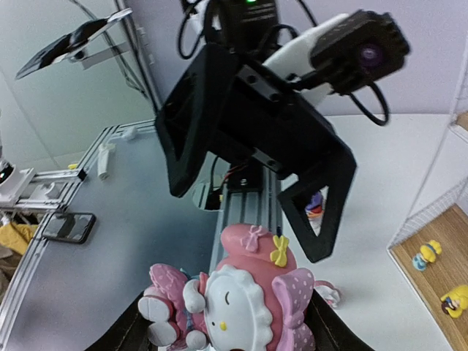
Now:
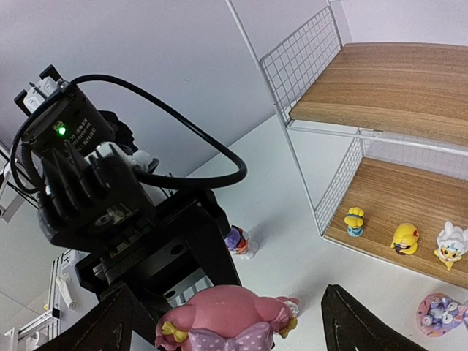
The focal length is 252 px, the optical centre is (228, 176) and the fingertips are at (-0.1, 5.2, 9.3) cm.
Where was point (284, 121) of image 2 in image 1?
[451, 121]
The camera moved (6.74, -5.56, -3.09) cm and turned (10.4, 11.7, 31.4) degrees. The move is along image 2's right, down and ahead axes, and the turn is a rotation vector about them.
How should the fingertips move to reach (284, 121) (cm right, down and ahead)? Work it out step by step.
In image 1: (451, 121)
Lens distortion: too large to triangulate
Depth by eye ≈ 25.2 cm
Right of the camera ≈ 5.8 cm
Down from the camera ≈ -5.7 cm
Offset = (right, down, depth) - fingertips = (5.8, -5.7, 25.2) - (-0.1, 5.2, 9.3) = (5.9, -10.9, 15.9) cm
If I closed now, would that point be between the fingertips? no
